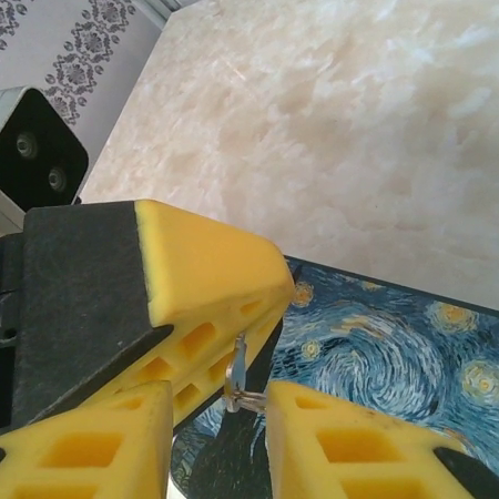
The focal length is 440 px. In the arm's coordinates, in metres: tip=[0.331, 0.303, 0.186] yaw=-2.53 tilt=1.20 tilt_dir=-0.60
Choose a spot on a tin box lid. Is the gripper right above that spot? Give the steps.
Tin box lid: at (439, 355)
Going straight down, the gripper lands at: (470, 474)
Gap right in the image ≈ 0.021 m, after correcting for the viewing angle (in raw pixels, the point is left of the landing spot)
Gap up in the image ≈ 0.030 m
Image right, in the arm's axes = (cos(yaw), sin(yaw)) = (cos(-2.53), sin(-2.53)) = (-0.819, -0.574)
Image up, in the arm's axes = (-sin(yaw), cos(yaw)) = (0.574, -0.819)
Move = gap right × image right + gap up × image up = 0.021 × (-0.819, -0.574) + 0.030 × (0.574, -0.819) = (0.000, -0.037) m
New position = tip + move = (0.331, 0.303) + (0.000, -0.037) = (0.331, 0.266) m
Length of the move = √(0.000² + (-0.037)²) = 0.037 m
Lined up (within 0.02 m)? 0.037 ≥ 0.02, so no
